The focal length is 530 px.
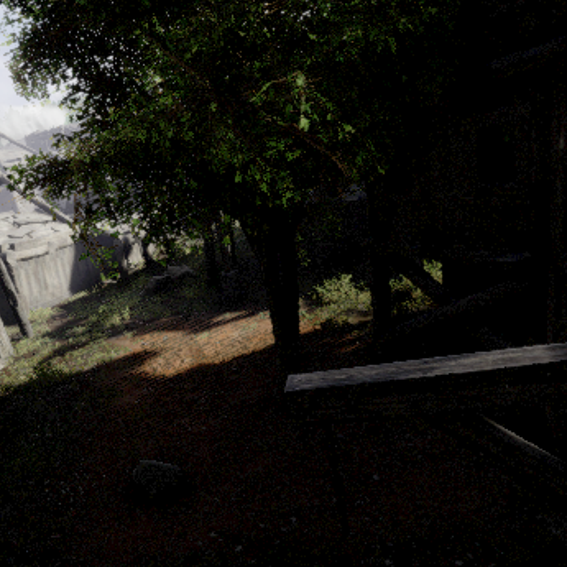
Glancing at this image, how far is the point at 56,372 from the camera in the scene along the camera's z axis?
15556mm

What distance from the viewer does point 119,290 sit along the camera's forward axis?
24832mm

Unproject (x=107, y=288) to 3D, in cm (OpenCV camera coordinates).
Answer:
(-878, 25, 2545)

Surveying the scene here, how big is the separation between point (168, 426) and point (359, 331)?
242 inches

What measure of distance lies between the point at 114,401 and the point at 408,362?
475 inches

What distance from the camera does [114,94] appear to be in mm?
10526

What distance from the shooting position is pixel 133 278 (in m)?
26.2

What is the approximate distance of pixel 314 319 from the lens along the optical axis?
16.8 m

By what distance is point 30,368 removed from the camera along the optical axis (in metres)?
16.3

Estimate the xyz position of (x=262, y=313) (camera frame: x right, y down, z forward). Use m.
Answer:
(-0.76, 1.05, 18.12)

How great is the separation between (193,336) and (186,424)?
5.93 m

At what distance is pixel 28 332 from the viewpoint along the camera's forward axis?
19753 millimetres

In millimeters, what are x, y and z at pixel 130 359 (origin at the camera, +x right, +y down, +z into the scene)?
(-4857, 2412, 16110)

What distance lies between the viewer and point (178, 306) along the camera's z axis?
2090 cm

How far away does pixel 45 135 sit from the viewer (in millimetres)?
75263
